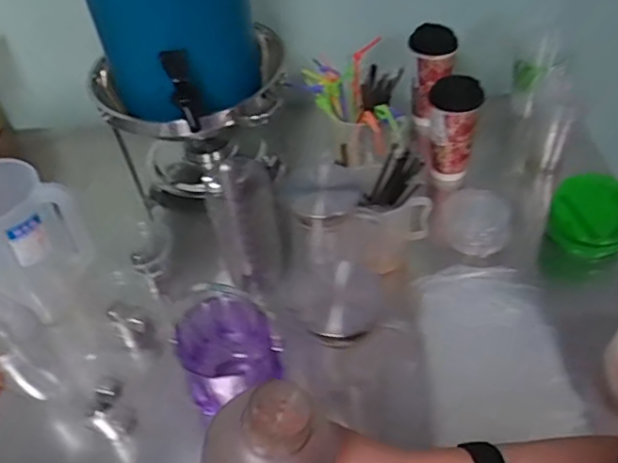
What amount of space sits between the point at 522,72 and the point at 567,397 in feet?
2.302

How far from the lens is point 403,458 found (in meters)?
0.465

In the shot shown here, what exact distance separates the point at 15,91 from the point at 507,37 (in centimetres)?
104.7

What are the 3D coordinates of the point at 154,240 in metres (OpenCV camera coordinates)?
(-0.263, 0.015, 0.994)

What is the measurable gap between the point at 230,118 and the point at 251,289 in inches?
10.76

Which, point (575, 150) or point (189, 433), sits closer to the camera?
point (189, 433)

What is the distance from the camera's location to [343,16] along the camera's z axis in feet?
3.816

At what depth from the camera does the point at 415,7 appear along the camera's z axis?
1069 mm

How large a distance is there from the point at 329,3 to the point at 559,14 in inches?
16.77

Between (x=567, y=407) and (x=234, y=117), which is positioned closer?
(x=567, y=407)

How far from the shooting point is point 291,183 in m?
1.169

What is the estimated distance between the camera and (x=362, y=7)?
1.105 m

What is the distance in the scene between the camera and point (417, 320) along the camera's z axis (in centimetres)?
82.8

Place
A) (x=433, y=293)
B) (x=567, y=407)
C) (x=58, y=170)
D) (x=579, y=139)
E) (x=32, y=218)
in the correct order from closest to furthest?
(x=567, y=407), (x=32, y=218), (x=433, y=293), (x=579, y=139), (x=58, y=170)

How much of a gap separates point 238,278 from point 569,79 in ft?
2.239

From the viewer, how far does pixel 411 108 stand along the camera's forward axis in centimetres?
125.9

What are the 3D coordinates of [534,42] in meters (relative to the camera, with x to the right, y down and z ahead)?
(0.450, -0.377, 1.167)

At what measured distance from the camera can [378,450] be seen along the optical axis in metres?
0.465

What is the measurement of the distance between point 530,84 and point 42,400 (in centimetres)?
101.1

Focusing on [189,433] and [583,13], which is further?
[583,13]

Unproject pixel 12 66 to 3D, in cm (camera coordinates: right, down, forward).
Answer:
(-62.9, -35.1, 124.2)

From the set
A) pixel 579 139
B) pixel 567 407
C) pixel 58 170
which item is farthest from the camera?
pixel 58 170

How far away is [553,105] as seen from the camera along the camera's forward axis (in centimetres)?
110.2
